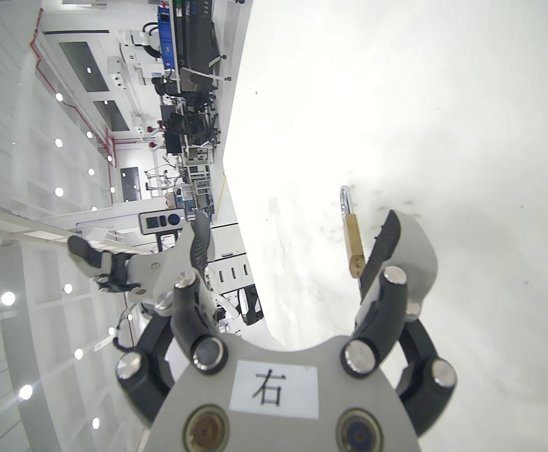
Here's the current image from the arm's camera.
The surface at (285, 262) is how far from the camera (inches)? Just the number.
14.7
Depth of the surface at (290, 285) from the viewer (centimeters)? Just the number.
37.4
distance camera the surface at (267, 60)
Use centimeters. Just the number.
27.7
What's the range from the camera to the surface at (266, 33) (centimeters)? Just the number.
26.5
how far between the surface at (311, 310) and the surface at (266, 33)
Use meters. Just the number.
0.403
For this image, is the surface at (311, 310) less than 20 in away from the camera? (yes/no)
yes
